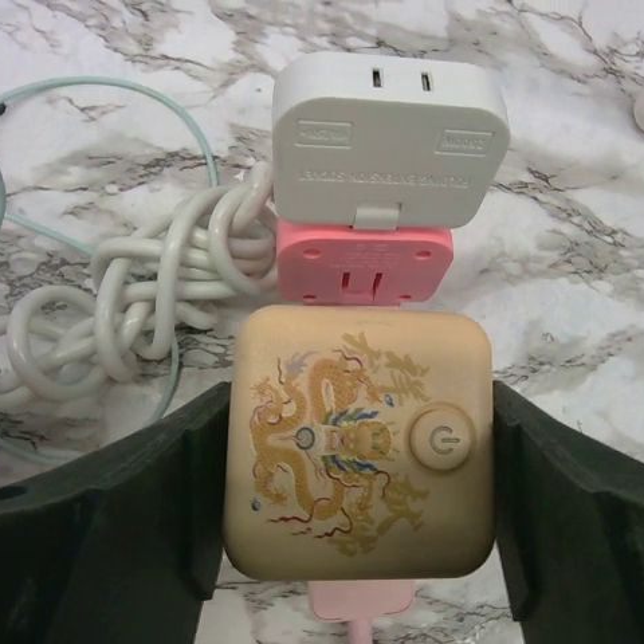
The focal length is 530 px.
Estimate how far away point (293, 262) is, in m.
0.189
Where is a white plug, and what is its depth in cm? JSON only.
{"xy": [388, 141], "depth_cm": 14.0}
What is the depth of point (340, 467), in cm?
10.7
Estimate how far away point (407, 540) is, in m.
0.107
